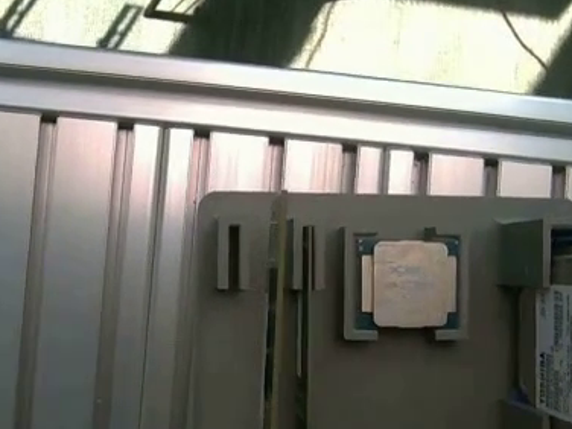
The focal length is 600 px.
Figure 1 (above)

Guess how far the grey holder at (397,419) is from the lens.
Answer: From the lens, the grey holder at (397,419) is about 12.3 in away.
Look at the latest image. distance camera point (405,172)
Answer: From where the picture was taken, point (405,172) is about 13.2 in away.
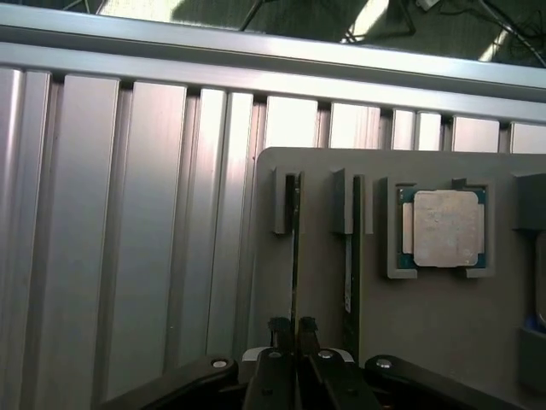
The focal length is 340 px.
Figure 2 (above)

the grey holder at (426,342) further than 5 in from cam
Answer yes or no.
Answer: yes
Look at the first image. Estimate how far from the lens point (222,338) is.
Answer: Relative to the camera, point (222,338) sits at a depth of 11.9 in.
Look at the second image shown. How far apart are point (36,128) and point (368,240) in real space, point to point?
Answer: The straight-line distance between point (36,128) and point (368,240) is 8.1 in.
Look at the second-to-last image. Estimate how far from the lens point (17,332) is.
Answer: Seen from the camera, point (17,332) lies at a depth of 11.4 in.
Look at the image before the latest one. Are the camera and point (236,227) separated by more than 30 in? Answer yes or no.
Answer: no
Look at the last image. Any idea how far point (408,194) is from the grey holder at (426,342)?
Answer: Measured in 3D, the distance from point (408,194) to the grey holder at (426,342) is 3.6 in.
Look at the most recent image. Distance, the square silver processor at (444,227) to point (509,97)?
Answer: A straight line from the square silver processor at (444,227) to point (509,97) would be 4.3 in long.
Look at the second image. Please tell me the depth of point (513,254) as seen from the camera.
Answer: From the lens, point (513,254) is about 8.1 in away.
